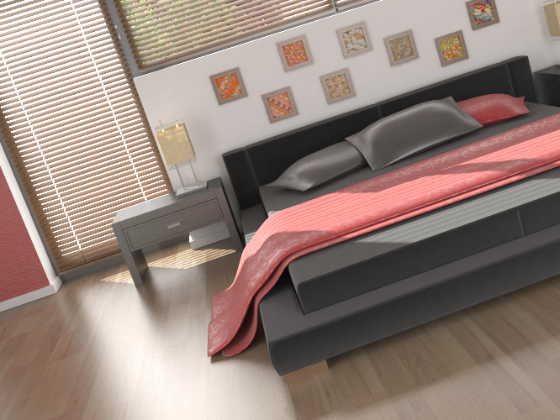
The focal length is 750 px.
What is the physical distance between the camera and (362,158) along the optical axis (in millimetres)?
4376

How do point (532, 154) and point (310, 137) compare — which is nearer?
point (532, 154)

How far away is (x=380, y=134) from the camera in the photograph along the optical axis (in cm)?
433

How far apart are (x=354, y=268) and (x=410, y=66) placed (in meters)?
2.55

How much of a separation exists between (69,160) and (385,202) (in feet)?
8.84

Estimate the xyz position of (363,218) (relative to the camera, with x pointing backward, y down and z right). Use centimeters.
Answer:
(-322, 4, 36)

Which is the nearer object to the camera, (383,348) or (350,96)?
(383,348)

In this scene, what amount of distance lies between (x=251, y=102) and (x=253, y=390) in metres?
2.54

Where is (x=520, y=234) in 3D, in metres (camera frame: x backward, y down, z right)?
(-2.89, 0.10, 0.95)

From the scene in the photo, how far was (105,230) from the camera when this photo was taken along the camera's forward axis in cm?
539

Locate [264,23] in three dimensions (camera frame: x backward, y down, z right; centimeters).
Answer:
(-512, -128, -11)

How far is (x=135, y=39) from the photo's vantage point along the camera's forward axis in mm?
5080

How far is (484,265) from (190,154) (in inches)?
95.3

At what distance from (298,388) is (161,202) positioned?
229 centimetres

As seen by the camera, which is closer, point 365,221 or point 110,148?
point 365,221

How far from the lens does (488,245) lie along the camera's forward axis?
2.88 metres

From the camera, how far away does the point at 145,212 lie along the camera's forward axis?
4.60 metres

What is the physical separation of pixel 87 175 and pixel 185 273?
114 cm

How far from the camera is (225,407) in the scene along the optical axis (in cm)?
277

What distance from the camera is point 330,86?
499 cm

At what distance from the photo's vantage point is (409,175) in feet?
12.3

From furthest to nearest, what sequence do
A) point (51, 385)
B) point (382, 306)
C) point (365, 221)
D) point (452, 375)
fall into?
1. point (51, 385)
2. point (365, 221)
3. point (382, 306)
4. point (452, 375)

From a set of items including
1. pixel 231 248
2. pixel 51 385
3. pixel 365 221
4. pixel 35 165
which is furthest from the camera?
pixel 35 165
